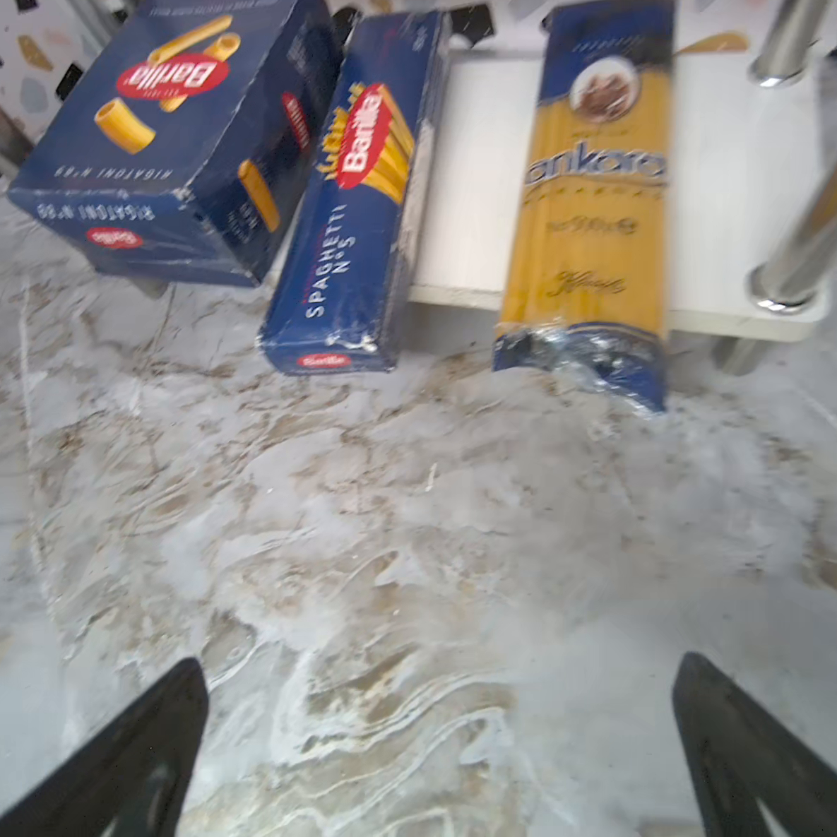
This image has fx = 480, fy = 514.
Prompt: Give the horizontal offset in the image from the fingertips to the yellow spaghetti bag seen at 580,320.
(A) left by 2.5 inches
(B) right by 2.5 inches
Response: (B) right by 2.5 inches

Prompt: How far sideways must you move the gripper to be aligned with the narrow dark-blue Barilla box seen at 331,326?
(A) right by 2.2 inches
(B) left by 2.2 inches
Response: (B) left by 2.2 inches

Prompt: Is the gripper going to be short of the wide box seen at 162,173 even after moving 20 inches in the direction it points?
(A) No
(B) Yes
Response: (A) No

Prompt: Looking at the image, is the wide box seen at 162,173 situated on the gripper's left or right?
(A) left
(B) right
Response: (A) left

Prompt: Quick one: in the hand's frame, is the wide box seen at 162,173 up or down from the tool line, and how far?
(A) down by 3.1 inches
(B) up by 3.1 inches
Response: (B) up by 3.1 inches

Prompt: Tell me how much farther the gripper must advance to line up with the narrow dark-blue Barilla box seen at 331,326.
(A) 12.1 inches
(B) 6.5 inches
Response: (B) 6.5 inches

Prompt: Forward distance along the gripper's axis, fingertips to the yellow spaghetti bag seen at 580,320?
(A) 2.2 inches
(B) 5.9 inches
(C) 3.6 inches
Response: (B) 5.9 inches

